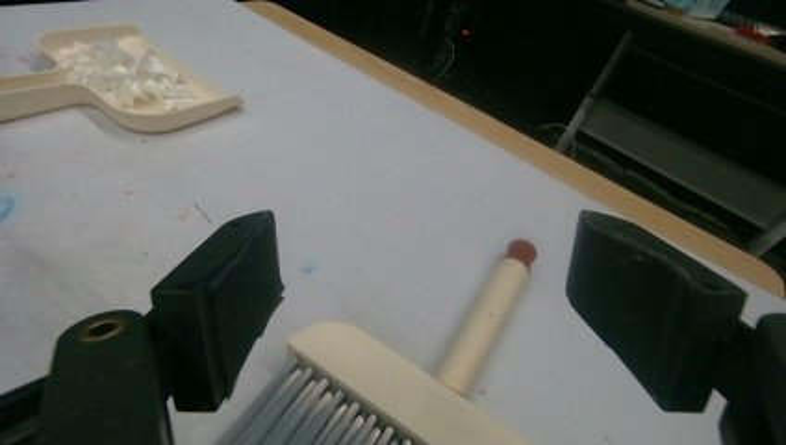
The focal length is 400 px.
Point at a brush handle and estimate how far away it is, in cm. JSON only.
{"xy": [462, 362], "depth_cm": 22.5}
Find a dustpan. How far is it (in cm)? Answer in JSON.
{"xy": [36, 93], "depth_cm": 31.5}
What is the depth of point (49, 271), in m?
0.224
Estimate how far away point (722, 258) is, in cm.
40.4
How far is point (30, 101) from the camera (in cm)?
31.3
